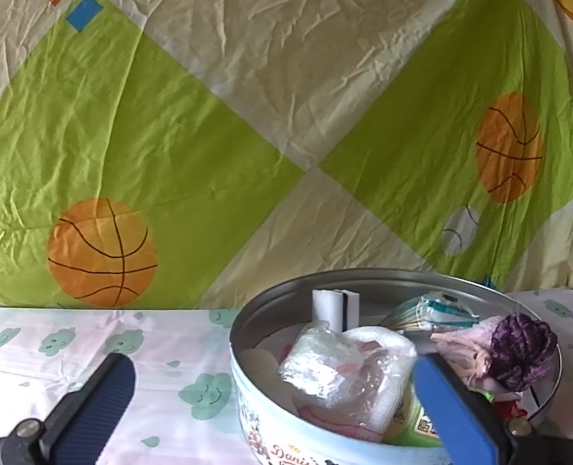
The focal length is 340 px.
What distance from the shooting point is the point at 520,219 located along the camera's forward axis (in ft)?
1.37

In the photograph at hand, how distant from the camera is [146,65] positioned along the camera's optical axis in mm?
305

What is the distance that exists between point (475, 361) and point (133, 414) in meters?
0.27

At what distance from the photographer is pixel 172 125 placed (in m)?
0.32

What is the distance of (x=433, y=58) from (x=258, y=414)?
0.42 m

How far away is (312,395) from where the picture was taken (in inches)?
7.36

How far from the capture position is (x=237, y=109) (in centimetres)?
33.2

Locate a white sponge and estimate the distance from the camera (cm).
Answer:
(336,311), 28.8 cm

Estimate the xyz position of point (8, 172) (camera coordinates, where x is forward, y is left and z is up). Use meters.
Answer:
(0.303, 0.335, 0.082)

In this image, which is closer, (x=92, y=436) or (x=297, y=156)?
(x=92, y=436)

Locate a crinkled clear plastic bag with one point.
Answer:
(333, 368)

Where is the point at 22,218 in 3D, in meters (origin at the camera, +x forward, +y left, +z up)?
(0.321, 0.321, 0.025)

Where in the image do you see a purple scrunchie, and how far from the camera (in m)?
(523,352), 0.188 m

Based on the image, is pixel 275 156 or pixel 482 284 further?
pixel 482 284

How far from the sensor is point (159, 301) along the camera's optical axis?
0.40 metres

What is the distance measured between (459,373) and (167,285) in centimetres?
33.4

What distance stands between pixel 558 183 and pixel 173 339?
0.59 m

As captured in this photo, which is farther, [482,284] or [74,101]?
[482,284]

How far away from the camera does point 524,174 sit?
0.40 metres

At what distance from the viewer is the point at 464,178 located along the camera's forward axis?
0.40 m
